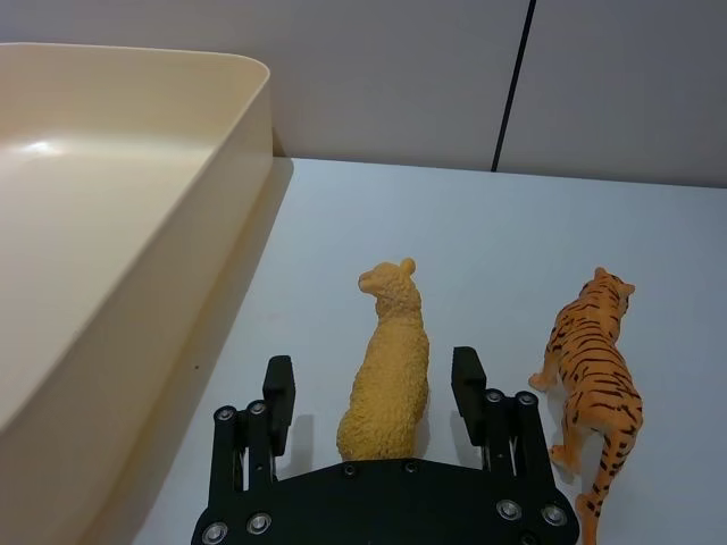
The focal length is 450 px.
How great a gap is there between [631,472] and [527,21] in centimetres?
28.1

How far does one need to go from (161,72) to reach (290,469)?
307mm

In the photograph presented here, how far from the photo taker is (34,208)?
32.6 cm

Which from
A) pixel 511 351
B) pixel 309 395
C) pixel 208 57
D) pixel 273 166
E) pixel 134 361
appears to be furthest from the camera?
pixel 273 166

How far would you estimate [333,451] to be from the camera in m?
0.194

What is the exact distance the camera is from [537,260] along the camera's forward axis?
0.301 metres

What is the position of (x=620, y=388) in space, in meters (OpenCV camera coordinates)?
(0.091, 0.041, 0.156)

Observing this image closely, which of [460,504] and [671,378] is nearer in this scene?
[460,504]

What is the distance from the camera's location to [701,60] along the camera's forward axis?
0.308 meters

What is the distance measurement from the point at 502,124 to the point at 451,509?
0.319m

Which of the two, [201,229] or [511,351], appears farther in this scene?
[511,351]

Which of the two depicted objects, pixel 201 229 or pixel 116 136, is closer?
pixel 201 229

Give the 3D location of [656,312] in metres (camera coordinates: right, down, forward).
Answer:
(0.174, 0.024, 0.263)

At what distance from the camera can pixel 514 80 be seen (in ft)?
1.084

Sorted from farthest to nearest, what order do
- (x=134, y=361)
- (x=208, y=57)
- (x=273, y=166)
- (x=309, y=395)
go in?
(x=273, y=166) > (x=208, y=57) > (x=309, y=395) > (x=134, y=361)

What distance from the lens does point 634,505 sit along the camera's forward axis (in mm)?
182

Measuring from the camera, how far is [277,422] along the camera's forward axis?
147 mm

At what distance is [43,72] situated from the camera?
13.56 inches

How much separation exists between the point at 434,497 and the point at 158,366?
14.2 cm

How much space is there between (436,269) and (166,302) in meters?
0.165

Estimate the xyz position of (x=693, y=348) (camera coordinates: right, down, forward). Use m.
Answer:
(0.182, 0.041, 0.243)

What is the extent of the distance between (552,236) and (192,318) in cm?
24.6

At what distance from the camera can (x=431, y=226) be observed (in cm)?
32.2
